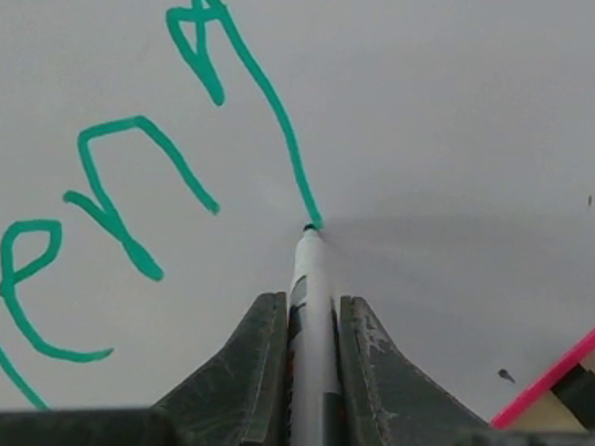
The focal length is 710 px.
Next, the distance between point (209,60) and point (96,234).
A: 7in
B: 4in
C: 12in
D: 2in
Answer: D
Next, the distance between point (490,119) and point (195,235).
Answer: 3in
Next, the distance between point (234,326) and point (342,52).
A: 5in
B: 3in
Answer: B
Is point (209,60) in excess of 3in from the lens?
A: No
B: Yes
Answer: B
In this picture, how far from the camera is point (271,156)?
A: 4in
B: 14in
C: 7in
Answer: C
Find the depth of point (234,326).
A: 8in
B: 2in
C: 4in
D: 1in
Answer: A
